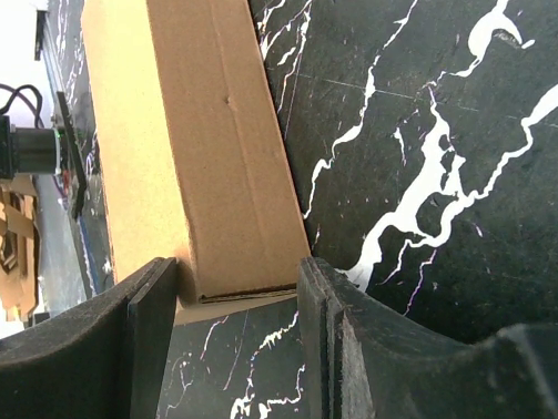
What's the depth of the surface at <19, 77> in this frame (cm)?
Approximately 78.6 cm.
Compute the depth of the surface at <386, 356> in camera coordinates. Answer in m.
Approximately 0.061 m.
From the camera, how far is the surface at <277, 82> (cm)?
Approximately 18.4 cm.
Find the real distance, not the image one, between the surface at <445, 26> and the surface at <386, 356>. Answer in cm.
Approximately 9.7 cm.
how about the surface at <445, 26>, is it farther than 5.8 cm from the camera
Yes.
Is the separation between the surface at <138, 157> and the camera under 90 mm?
No.
